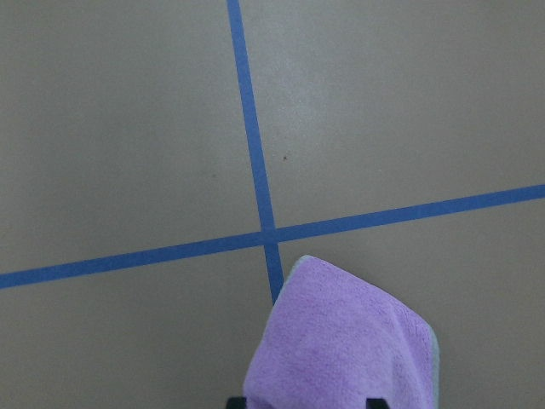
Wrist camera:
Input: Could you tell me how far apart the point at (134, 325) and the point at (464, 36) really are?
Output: It comes to 13.3 in.
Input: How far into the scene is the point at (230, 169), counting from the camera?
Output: Roughly 11.5 in from the viewpoint.
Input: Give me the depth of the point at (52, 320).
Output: The point at (52, 320) sits about 10.5 in away.
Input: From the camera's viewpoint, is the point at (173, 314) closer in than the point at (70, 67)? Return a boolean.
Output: True
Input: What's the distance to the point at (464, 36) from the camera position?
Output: About 12.6 in.
